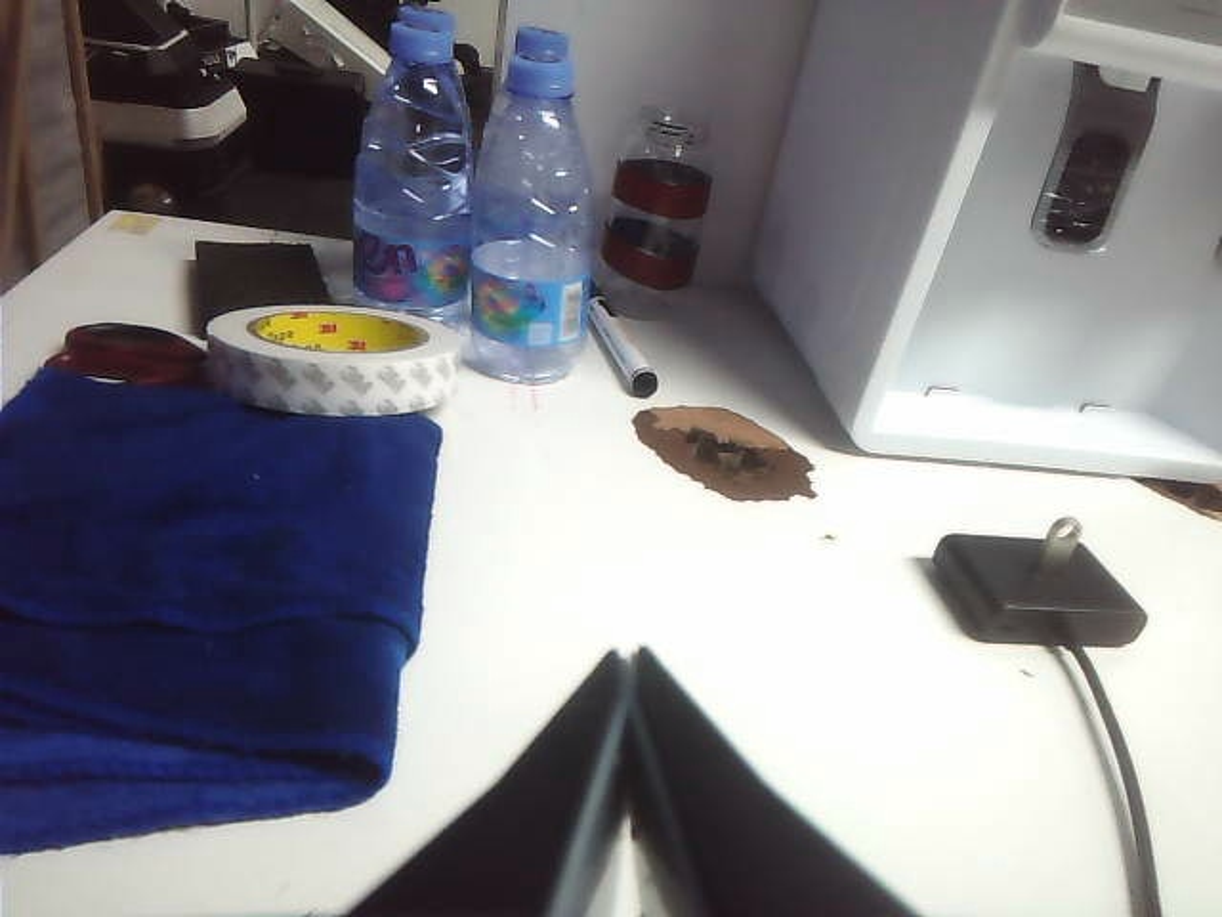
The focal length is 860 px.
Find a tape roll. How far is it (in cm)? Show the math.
Pixel: (340, 362)
Endpoints: (209, 361), (455, 361)
Apparent size = 455 - 209 = 246 px
Actual size ~ 10.9 cm
Distance from the camera = focal length * actual size / apparent size = 860 * 10.9 / 246 = 38.1 cm
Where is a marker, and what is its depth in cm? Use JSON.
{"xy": [638, 377], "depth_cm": 50.3}
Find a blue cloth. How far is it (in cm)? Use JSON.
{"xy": [214, 554], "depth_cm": 28.6}
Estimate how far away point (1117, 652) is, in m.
0.371
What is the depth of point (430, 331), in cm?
45.6
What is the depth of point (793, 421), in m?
0.495
